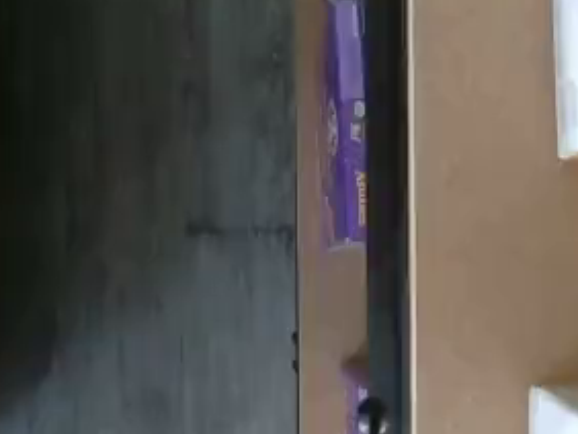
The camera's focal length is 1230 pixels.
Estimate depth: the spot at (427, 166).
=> I'd estimate 24.8 centimeters.
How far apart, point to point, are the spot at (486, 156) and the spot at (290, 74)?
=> About 74.3 centimeters.
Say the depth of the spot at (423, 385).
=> The camera is 24.5 centimeters from the spot at (423, 385).
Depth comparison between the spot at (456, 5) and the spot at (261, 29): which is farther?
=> The spot at (261, 29), it's more distant.
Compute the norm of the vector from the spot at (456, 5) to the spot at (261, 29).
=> Just about 74.4 centimeters.
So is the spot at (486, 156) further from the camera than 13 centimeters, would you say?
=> yes
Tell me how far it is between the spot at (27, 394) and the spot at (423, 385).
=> About 75.5 centimeters.
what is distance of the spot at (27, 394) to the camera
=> It's 95.9 centimeters away.
